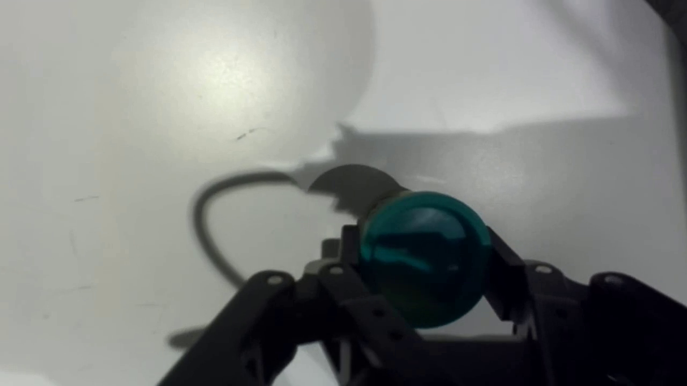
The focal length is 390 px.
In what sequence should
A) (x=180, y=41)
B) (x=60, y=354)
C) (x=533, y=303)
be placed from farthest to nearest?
(x=60, y=354) > (x=180, y=41) > (x=533, y=303)

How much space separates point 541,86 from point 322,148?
0.11m

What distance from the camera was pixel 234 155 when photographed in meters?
0.19

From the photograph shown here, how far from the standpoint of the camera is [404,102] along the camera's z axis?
0.19m

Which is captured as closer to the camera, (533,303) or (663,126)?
(533,303)

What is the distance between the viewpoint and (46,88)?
18.0 cm

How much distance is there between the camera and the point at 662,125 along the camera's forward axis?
19.2cm

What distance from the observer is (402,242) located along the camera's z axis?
0.15 metres

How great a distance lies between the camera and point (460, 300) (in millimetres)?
152

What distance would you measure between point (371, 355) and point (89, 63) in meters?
0.18

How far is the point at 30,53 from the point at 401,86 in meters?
0.17

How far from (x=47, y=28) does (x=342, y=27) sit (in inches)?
5.16

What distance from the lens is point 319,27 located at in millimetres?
179

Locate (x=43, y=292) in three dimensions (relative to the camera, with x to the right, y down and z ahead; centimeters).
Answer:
(-15.1, 4.9, 19.8)

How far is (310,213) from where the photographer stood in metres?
0.19

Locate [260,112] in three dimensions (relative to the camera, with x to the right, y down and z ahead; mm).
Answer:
(-40, -39, 185)

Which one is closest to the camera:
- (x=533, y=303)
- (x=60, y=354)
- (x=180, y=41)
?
(x=533, y=303)

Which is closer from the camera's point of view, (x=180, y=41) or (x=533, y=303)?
(x=533, y=303)

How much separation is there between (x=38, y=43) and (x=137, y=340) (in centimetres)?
14.9

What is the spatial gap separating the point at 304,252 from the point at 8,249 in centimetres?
14.4

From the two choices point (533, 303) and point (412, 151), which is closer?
point (533, 303)

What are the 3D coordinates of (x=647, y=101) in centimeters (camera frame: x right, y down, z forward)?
(14.5, -4.5, 18.9)

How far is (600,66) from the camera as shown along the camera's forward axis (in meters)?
0.19
